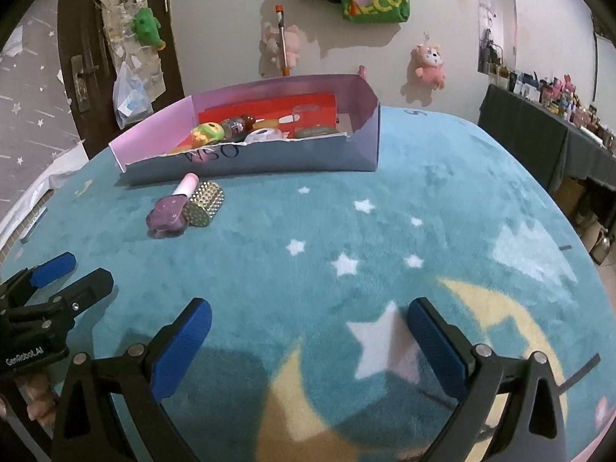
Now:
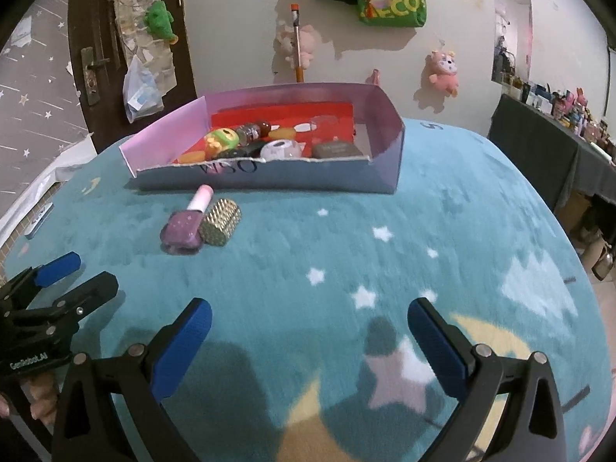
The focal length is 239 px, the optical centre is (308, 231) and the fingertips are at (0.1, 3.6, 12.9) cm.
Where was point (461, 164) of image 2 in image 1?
[445, 144]
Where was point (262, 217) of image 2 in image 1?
[246, 198]
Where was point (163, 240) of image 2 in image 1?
[149, 226]
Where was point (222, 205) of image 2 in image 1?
[205, 187]
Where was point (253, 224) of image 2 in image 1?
[236, 206]
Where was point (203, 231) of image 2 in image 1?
[187, 212]
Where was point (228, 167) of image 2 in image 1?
[211, 153]
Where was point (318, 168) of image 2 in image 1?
[298, 149]
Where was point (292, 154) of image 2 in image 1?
[274, 140]
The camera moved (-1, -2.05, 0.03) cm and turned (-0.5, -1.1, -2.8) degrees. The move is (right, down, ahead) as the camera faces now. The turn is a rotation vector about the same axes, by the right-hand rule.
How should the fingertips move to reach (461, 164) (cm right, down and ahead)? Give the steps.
Match in image 1: (445, 144)
Lens distortion: too large to triangulate
Depth by eye ≈ 25.8 cm
Right of the camera ≈ 20.1 cm
Down from the camera ≈ -8.8 cm
Offset = (right, down, depth) − fingertips = (20.1, -8.8, 25.8) − (0.1, 3.6, 12.9) = (20.0, -12.4, 12.9) cm
Between the fingers? no
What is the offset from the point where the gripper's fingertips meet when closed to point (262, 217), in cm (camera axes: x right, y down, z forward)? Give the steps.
Match in image 1: (246, 198)
Lens distortion: small
Without the rotation = (246, 198) rotated by (0.5, 1.1, 2.8) degrees = (253, 193)
Shift in y = 193 − 217 = -24 px
Pixels from centre = 193 − 231 = -38 px
Depth = (focal length × move down − pixels from centre × move ahead) ÷ shift = (239 × (-2.05) − (-38) × 0.03) ÷ (-24) = (-489.95 − (-1.14)) ÷ (-24) = -488.81 ÷ (-24) = 20.4 cm
Right of the camera = (x − centre x) × depth ÷ focal length = (262 − 308) × 20.4 ÷ 239 = -3.9 cm
Down from the camera = (y − centre y) × depth ÷ focal length = (217 − 231) × 20.4 ÷ 239 = -1.2 cm
Offset = (right, down, depth) − fingertips = (-3.9, -1.2, 20.4) − (0.1, 3.6, 12.9) = (-4.0, -4.8, 7.5) cm
Between the fingers? no
